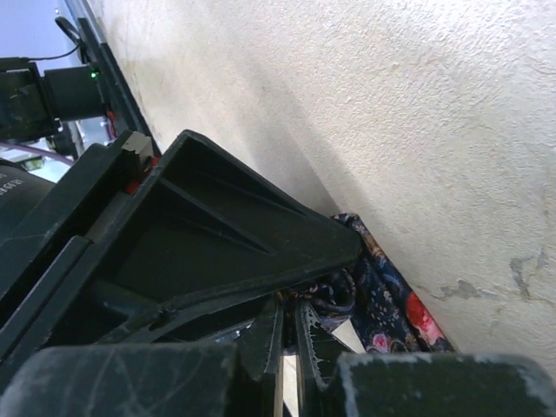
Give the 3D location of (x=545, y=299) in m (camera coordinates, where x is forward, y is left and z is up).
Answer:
(0.095, -0.071, -0.024)

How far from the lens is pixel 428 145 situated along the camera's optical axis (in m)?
0.11

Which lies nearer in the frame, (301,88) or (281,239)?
(281,239)

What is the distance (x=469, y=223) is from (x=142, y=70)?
0.35 m

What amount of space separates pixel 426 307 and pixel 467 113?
0.233ft

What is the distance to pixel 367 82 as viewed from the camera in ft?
0.41

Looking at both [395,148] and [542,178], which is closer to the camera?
[542,178]

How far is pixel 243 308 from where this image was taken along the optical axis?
133mm

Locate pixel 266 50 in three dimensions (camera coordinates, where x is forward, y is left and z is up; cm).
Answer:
(17.3, 0.5, 7.2)

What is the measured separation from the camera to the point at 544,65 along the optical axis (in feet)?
0.26

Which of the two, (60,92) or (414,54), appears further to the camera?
(60,92)

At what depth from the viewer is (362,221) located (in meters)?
0.15

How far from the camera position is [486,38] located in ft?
0.29

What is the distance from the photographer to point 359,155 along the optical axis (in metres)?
0.14

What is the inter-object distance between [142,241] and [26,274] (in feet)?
0.10

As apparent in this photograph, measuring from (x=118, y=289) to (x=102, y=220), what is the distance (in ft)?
0.10

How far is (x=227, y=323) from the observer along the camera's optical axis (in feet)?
0.44
